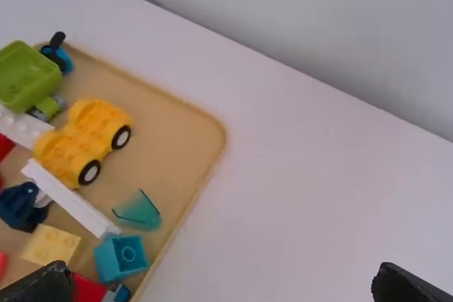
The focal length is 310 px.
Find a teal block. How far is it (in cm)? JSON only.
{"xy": [120, 257], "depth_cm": 26.8}
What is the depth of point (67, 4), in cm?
42.3
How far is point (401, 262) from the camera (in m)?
0.314
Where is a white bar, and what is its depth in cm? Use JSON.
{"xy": [70, 198], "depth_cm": 26.4}
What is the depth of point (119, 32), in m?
0.410
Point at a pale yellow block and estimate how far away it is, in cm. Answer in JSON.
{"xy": [51, 245], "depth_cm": 26.8}
